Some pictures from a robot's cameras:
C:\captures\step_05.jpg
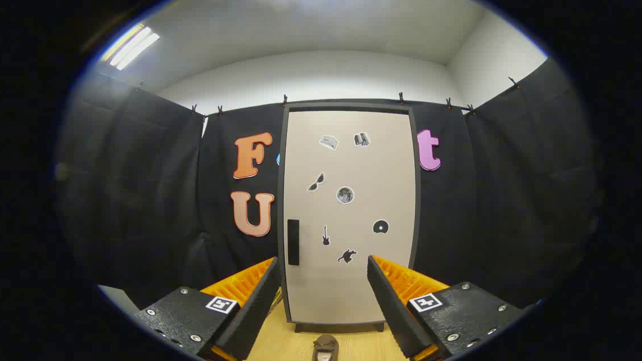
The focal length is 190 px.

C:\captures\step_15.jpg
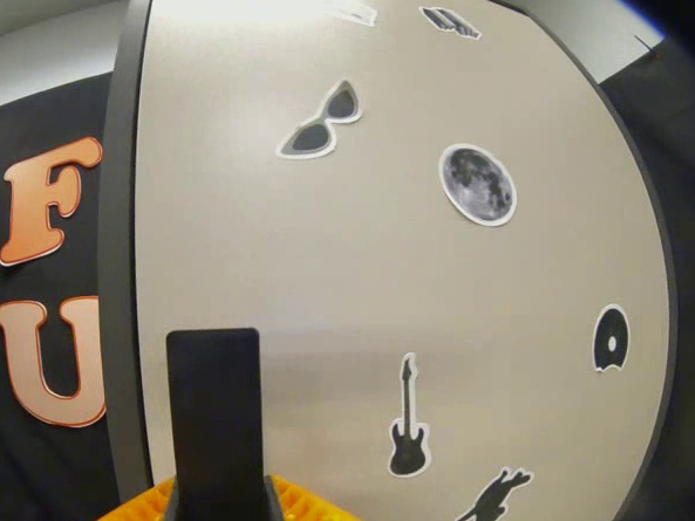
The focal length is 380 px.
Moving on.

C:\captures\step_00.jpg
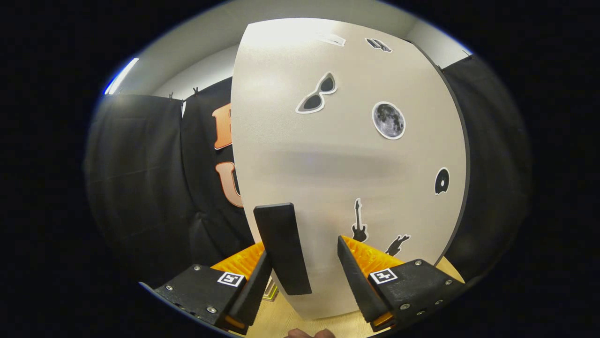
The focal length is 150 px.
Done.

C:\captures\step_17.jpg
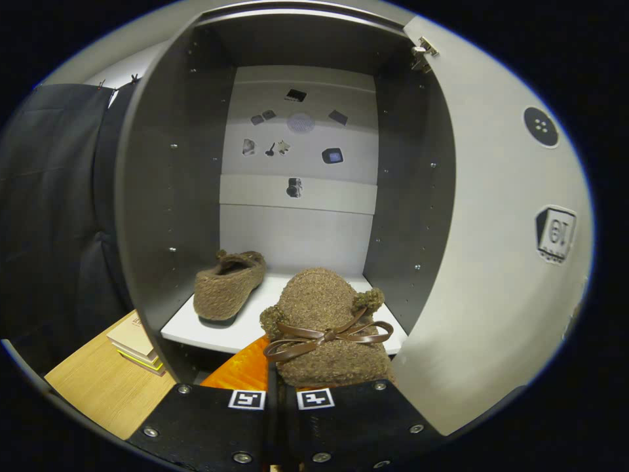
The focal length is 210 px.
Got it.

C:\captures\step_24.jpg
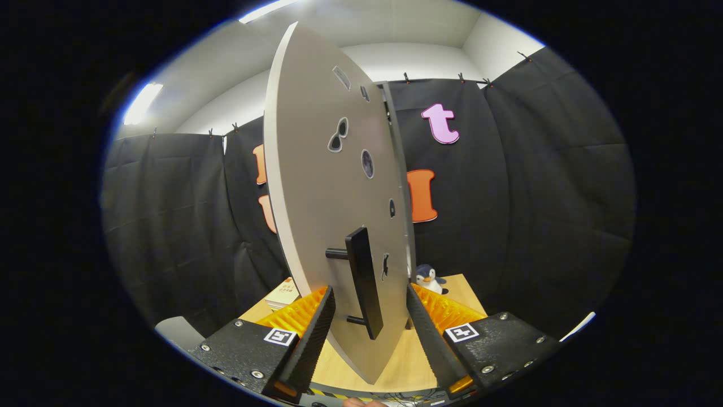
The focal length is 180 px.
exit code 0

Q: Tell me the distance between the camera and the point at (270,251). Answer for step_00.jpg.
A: Approximately 115 millimetres.
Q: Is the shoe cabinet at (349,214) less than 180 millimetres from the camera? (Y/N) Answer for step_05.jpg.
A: N.
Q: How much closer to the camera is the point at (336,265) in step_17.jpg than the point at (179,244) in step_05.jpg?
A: 409 millimetres.
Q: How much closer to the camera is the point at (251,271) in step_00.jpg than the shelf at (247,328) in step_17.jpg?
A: 171 millimetres.
